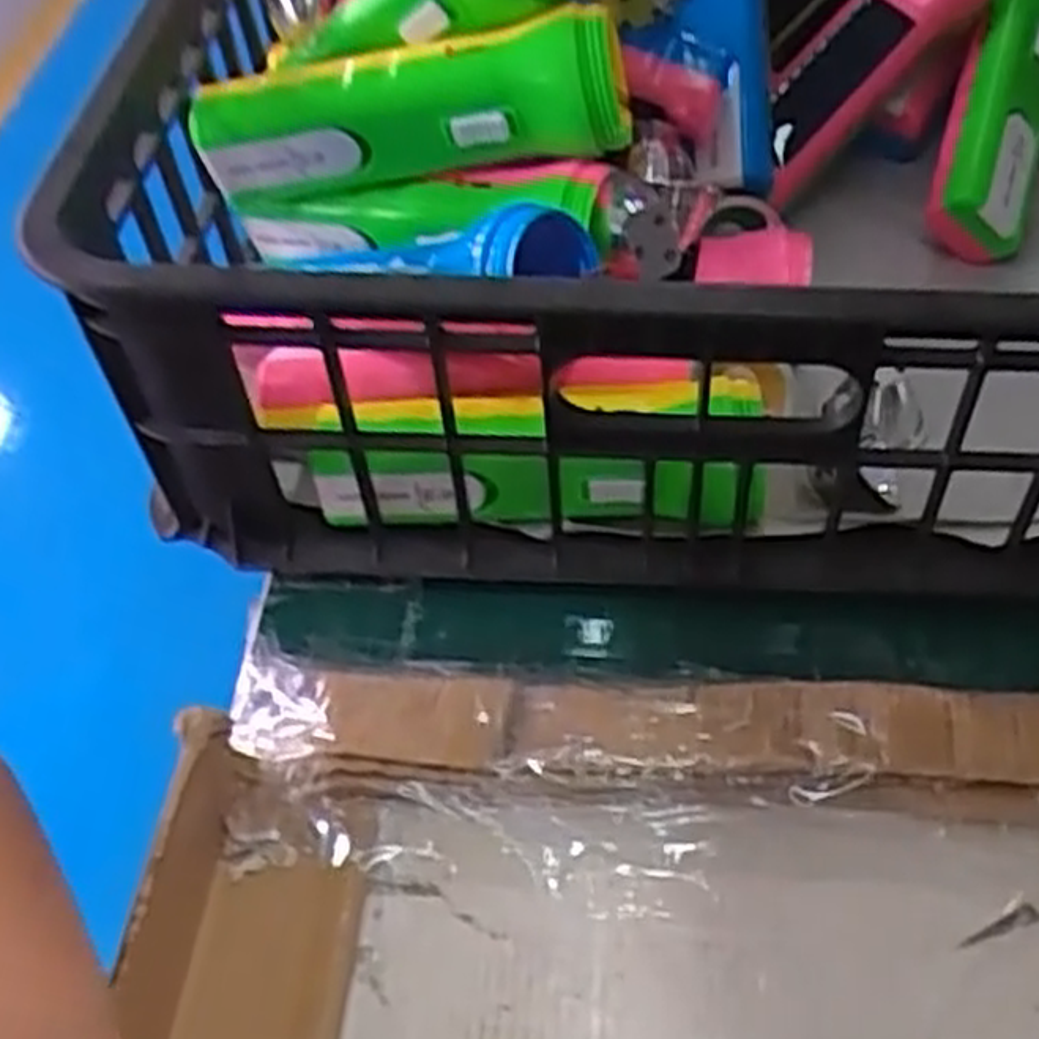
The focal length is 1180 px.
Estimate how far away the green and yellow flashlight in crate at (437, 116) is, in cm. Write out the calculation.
Opposite edges: (192, 144), (623, 72)
Real size ≈ 15.7 cm
Size in the image = sqrt((623 - 192)^2 + (144 - 72)^2) = 437 px
Depth = focal length * real size / size in the image = 1180 * 15.7 / 437 = 42.4 cm
